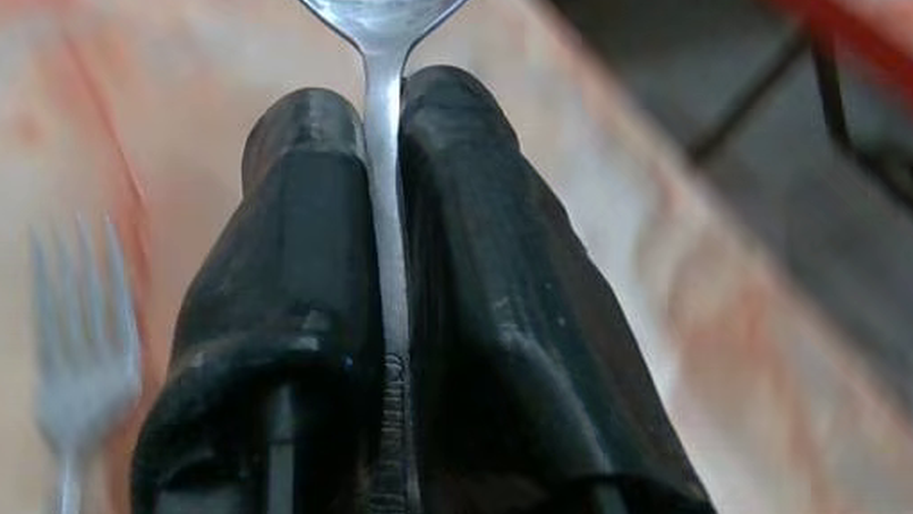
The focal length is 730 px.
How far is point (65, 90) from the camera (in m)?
0.225
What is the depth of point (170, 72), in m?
0.232
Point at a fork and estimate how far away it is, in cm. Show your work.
Location: (85, 307)
Edge pixels: (37, 396), (139, 392)
Size in the image = √((139 − 37)² + (396 − 392)²) = 102 px
Actual size ≈ 2.2 cm
Distance from the camera = focal length × actual size ÷ size in the image = 730 × 2.2 ÷ 102 = 15.7 cm
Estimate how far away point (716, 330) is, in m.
0.161
